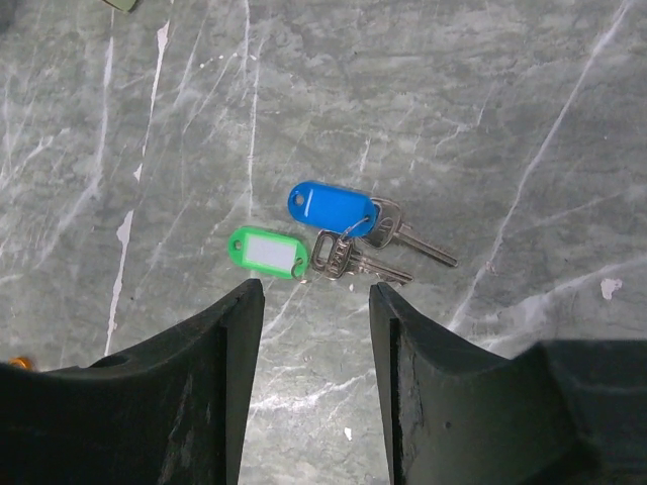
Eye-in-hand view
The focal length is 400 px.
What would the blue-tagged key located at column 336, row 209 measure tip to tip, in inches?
1.9 inches
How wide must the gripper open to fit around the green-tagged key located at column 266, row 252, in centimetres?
2.2 centimetres
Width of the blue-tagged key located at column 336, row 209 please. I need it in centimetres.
2.2 centimetres
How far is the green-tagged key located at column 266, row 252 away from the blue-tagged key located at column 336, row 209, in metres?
0.046 metres
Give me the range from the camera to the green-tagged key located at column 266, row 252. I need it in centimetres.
21.6 centimetres
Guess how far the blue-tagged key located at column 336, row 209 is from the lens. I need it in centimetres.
20.2 centimetres
